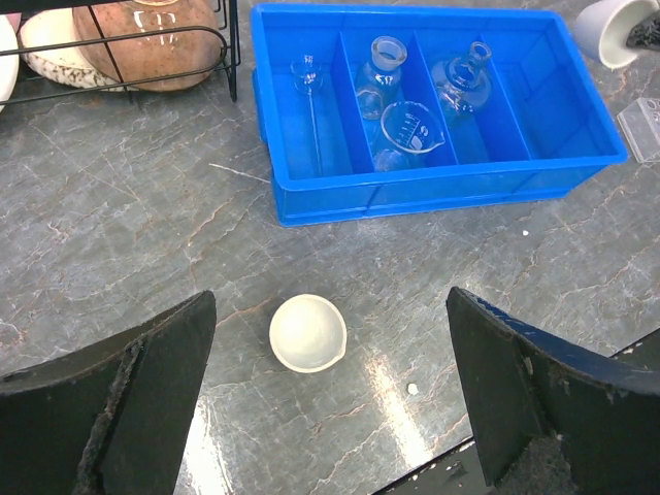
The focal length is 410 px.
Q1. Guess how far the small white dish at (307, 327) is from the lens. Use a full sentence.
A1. Relative to the camera, the small white dish at (307, 327) sits at a depth of 34.9 centimeters.

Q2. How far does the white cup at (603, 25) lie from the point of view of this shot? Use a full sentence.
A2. The distance from the camera to the white cup at (603, 25) is 26.8 centimeters.

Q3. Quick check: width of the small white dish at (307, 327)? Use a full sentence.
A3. The small white dish at (307, 327) measures 6.4 centimeters across.

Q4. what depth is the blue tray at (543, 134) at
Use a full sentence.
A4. The blue tray at (543, 134) is at a depth of 47.9 centimeters.

